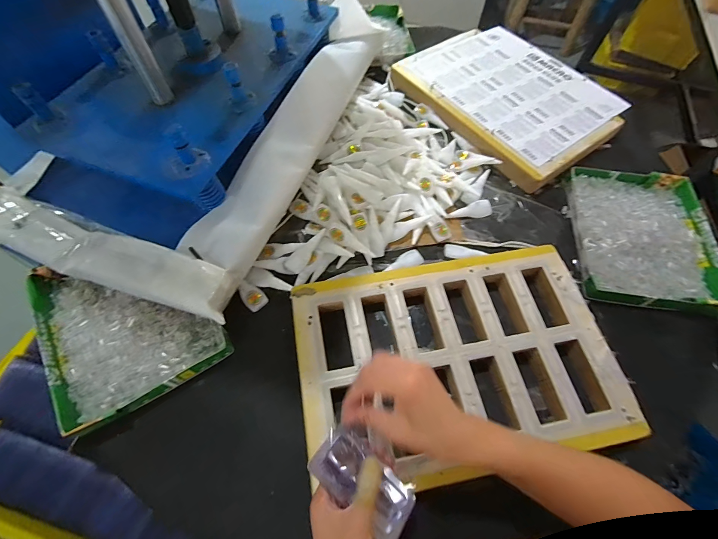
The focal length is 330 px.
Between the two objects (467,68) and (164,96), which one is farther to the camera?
(467,68)

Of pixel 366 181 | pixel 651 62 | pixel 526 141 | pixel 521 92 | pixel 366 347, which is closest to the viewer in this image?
pixel 366 347

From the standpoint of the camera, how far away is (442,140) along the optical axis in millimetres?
670

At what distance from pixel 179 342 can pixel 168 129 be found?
0.298 metres

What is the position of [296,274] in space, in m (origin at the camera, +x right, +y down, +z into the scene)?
(-0.099, 0.007, 0.519)

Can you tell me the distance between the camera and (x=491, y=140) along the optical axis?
2.079ft

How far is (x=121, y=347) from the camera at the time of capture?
1.453 ft

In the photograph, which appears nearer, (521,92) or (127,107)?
(127,107)

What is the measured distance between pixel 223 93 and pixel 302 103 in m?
0.118

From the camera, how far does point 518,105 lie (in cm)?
68.5

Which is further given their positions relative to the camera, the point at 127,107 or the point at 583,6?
the point at 583,6

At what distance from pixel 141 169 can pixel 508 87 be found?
71.3cm

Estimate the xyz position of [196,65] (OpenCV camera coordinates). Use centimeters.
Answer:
(-25.7, -32.3, 52.4)

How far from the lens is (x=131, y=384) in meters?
0.425

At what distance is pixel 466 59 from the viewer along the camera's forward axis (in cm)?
75.6

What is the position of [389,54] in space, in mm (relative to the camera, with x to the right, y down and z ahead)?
(72, -509, 786)

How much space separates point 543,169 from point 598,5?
227.9cm

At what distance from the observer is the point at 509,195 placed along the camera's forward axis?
2.001 feet

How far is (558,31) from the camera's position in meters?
2.146

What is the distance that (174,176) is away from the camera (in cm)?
42.2

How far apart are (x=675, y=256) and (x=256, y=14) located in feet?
2.704

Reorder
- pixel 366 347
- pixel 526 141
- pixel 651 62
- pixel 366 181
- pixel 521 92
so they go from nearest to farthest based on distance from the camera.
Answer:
1. pixel 366 347
2. pixel 366 181
3. pixel 526 141
4. pixel 521 92
5. pixel 651 62

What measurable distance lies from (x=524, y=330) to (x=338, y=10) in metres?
0.664
